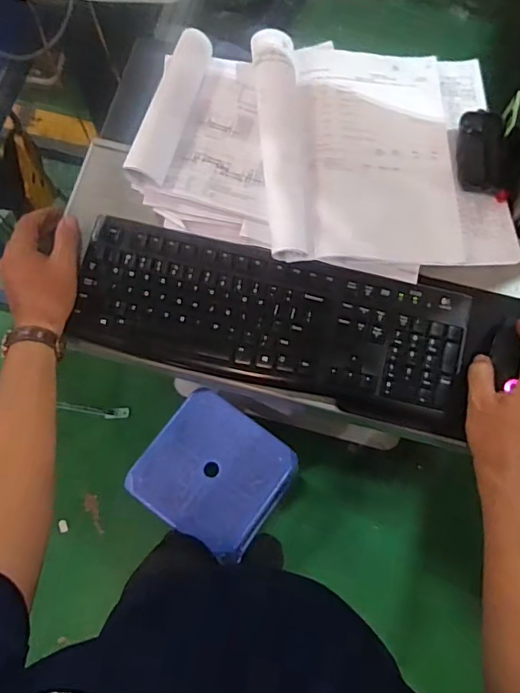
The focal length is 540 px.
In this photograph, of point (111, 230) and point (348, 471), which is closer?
point (111, 230)

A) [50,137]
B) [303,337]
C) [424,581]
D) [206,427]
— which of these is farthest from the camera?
[50,137]

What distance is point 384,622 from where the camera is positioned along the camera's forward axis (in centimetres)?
146.6

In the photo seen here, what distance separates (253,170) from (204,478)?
647mm

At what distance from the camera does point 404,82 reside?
69.4cm

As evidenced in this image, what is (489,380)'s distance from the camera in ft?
1.84

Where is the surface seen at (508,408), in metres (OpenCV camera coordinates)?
(0.246, 0.062, 0.535)

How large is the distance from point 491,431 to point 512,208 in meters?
0.29

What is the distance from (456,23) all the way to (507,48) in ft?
0.77

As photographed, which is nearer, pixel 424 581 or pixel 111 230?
pixel 111 230

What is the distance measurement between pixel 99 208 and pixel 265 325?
0.823 ft

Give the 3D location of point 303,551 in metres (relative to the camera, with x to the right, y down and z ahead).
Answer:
(0.127, 0.593, 1.564)

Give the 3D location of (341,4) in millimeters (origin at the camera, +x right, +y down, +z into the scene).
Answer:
(322, -1353, 2134)

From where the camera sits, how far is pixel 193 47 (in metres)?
0.67

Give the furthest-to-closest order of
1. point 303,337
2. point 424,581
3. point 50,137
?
point 50,137
point 424,581
point 303,337

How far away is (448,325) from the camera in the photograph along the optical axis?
60.2 cm

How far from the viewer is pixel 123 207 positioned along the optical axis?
0.65 m

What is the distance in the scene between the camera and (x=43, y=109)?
198.4 centimetres

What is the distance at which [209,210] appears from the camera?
63.2 cm

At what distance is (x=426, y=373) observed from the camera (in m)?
0.59

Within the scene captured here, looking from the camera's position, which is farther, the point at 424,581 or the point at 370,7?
the point at 370,7

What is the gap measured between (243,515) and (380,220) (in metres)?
0.67

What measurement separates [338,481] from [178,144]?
1.18 meters
